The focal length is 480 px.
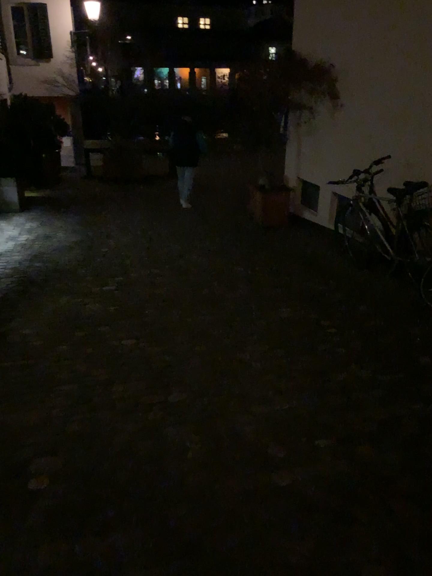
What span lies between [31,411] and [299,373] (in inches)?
59.0

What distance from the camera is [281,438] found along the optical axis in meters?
2.23

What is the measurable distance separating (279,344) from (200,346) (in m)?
0.54

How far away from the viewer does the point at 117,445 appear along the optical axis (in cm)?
215

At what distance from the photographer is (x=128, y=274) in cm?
473

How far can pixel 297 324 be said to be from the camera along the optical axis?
11.8ft

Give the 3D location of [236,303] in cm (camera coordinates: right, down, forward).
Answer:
(18, 18, 400)

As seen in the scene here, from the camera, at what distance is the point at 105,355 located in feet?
9.90

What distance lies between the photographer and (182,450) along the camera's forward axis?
2.13 metres

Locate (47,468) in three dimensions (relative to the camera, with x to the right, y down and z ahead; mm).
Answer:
(-704, 781, 2004)

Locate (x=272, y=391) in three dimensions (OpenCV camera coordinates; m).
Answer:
(0.32, 0.61, 2.65)

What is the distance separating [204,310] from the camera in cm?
382

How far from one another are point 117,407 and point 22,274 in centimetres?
268

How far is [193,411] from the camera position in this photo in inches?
95.8

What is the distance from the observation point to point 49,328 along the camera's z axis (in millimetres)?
3422
